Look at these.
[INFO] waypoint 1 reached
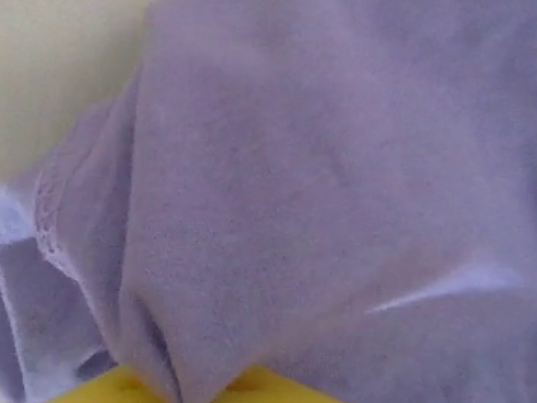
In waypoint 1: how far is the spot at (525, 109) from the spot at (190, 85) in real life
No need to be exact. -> 0.09 meters
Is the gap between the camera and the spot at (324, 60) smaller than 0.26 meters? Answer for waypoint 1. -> yes
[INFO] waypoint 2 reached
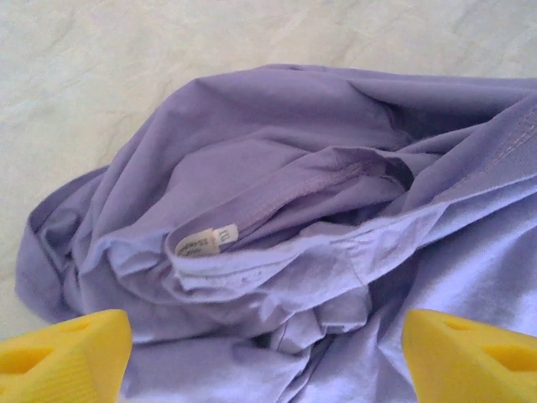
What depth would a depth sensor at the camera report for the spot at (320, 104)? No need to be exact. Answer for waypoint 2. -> 0.26 meters
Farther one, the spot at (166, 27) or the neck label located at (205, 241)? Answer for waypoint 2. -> the spot at (166, 27)
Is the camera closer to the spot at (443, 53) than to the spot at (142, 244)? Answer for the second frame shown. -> no
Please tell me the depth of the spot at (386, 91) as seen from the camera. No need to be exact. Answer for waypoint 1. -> 0.14 meters
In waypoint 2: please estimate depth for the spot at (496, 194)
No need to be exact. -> 0.15 meters
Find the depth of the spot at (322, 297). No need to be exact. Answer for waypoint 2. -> 0.18 meters
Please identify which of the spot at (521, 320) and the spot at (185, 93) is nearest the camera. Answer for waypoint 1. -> the spot at (185, 93)
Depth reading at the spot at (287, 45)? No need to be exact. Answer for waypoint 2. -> 0.36 meters
